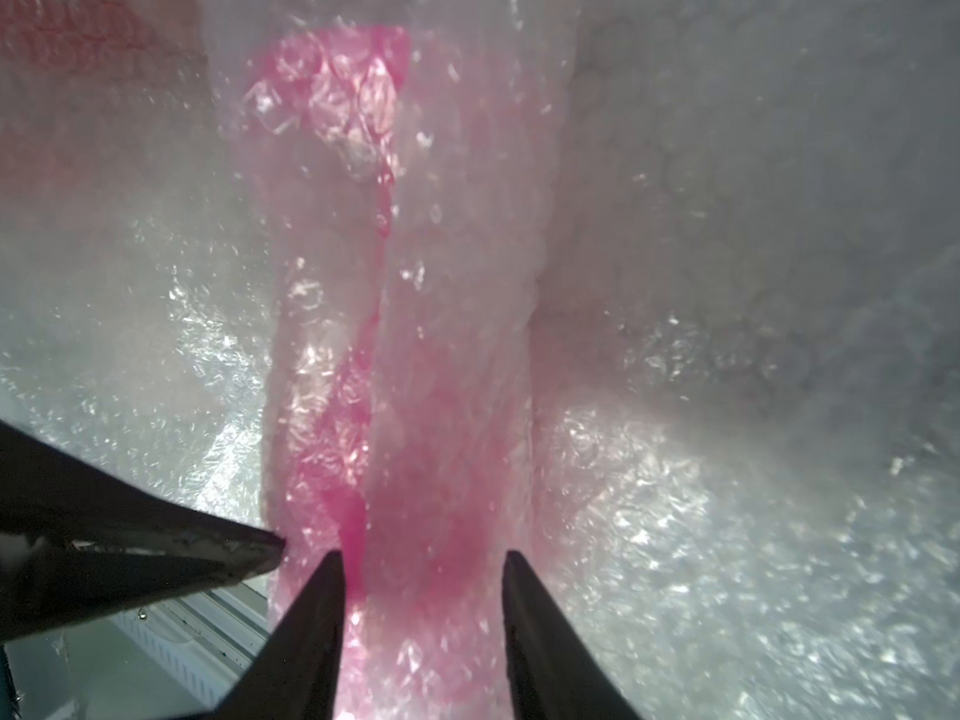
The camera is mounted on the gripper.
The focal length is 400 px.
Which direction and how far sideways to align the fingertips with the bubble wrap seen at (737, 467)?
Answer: Looks like 9.7cm to the right.
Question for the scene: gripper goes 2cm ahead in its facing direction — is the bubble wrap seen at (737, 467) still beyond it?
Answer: Yes.
